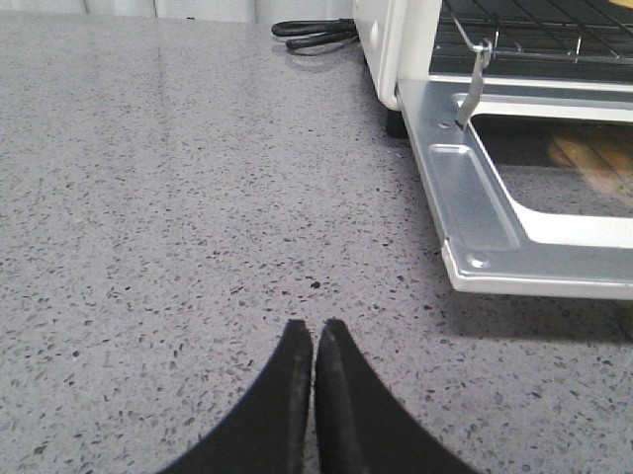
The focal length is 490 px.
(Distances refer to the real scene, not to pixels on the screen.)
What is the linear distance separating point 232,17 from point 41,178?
35.7 cm

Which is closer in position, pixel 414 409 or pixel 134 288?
pixel 414 409

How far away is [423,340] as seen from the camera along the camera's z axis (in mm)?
173

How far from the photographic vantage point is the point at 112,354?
16.5 centimetres

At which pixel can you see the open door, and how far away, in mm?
[474,197], 184 mm

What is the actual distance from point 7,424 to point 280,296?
0.09 meters

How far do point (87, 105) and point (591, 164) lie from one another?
32.5 centimetres

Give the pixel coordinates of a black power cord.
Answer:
[315,34]

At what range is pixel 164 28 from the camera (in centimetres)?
51.0

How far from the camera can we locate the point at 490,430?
0.15 meters

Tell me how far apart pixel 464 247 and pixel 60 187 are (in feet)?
0.66

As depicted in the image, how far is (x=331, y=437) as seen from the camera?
74 mm

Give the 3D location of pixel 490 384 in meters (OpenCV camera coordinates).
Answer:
(0.056, 0.054, 0.159)

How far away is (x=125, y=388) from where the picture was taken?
0.508 feet

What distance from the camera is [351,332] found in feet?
0.58

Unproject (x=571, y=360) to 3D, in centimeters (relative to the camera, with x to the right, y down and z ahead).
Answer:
(8.6, 4.9, 16.7)

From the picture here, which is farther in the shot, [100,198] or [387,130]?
[387,130]

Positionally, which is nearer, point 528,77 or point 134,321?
point 134,321

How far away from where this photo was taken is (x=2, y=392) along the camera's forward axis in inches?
6.01
